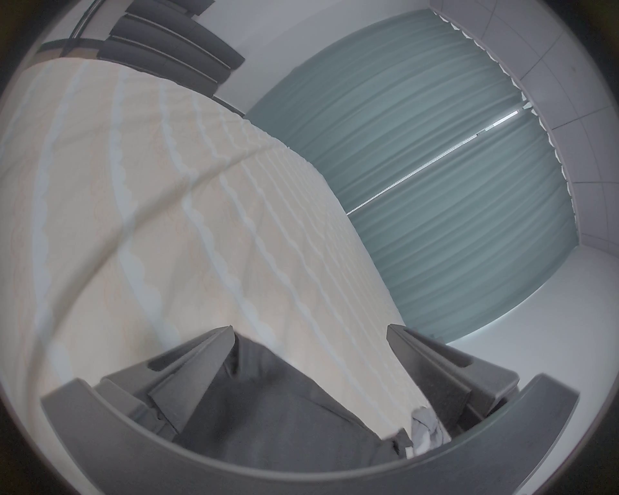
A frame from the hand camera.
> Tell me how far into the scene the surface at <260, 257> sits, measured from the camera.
Depth: 20.3 cm.
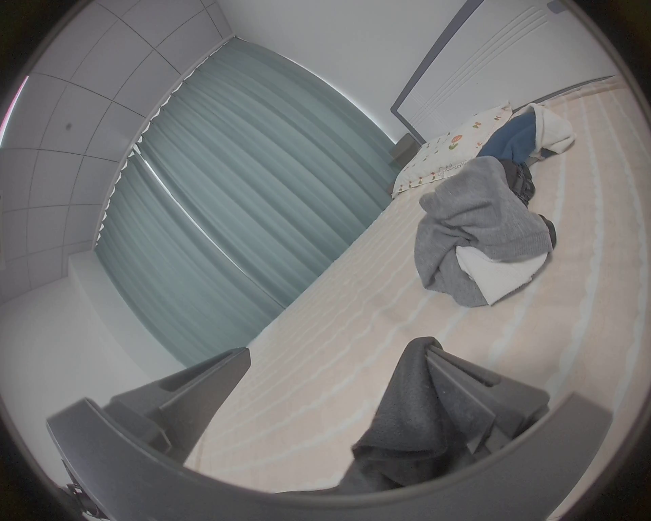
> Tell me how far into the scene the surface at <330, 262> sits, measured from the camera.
Depth: 143.3 cm.
